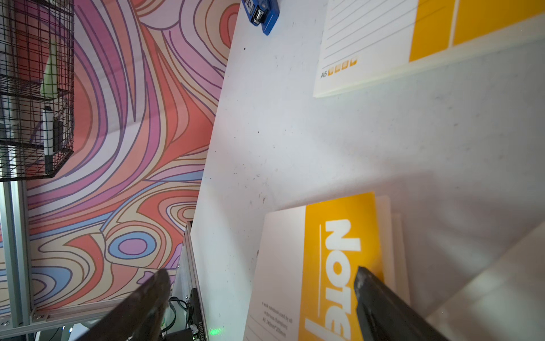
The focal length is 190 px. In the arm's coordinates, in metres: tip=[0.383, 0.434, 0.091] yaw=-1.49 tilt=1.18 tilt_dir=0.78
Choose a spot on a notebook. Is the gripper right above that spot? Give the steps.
Notebook: pixel (385, 39)
Spot straight below the gripper: (345, 269)
Error right in the image ≈ 0.052 m
Error up in the image ≈ 0.139 m
Image right, in the arm's axes = (cos(yaw), sin(yaw)) = (cos(-1.49), sin(-1.49)) = (0.081, -0.997)
Image up, in the arm's axes = (-sin(yaw), cos(yaw)) = (0.997, 0.081)
Move = error right × image right + error up × image up = 0.052 × (0.081, -0.997) + 0.139 × (0.997, 0.081) = (0.143, -0.041) m
Goal = tip + move = (0.383, 0.434) + (0.143, -0.041) = (0.526, 0.393) m
Length of the move = √(0.143² + (-0.041)²) = 0.149 m
Lined up (within 0.02 m)? 0.149 ≥ 0.02, so no
